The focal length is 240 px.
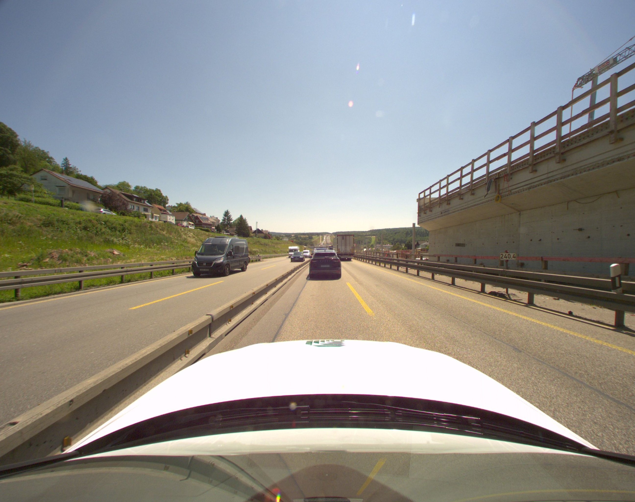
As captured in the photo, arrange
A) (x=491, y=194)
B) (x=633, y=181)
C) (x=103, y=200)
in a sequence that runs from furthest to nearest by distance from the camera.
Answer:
(x=103, y=200) → (x=491, y=194) → (x=633, y=181)

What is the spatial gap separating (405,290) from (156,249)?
133 ft

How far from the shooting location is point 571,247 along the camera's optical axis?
931cm

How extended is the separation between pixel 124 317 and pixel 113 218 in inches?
1880

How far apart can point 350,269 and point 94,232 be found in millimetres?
34516

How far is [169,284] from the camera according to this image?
453 inches

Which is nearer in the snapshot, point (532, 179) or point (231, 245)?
point (532, 179)

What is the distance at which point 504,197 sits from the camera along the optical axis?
1127 centimetres

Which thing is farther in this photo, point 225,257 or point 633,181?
point 225,257

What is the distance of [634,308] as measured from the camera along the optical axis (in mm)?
4245

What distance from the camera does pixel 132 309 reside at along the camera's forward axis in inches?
252

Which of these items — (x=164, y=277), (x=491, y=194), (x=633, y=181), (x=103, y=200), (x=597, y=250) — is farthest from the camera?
(x=103, y=200)

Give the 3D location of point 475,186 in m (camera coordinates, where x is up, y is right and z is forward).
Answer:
(3.55, 8.74, 13.51)

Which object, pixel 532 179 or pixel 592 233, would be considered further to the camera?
pixel 532 179

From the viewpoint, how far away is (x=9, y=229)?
2166 centimetres

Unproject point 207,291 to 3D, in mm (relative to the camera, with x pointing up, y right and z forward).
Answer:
(-1603, -4445, 9217)

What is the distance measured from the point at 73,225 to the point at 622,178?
4569 cm

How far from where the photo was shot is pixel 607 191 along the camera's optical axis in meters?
8.03

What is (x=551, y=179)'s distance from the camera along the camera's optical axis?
898 centimetres

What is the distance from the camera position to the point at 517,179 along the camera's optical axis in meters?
10.5

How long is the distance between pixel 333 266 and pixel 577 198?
10.2 metres

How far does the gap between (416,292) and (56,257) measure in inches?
945

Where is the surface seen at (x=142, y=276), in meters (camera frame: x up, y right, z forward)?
(-1.49, -10.06, 13.31)
